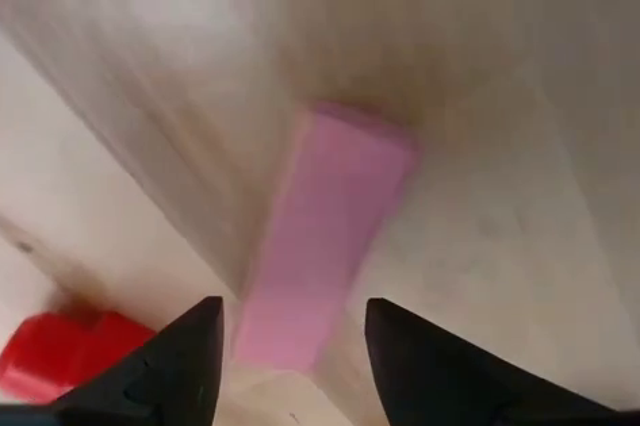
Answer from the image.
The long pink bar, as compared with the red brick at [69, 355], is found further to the right in the image.
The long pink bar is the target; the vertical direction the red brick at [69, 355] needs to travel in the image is up.
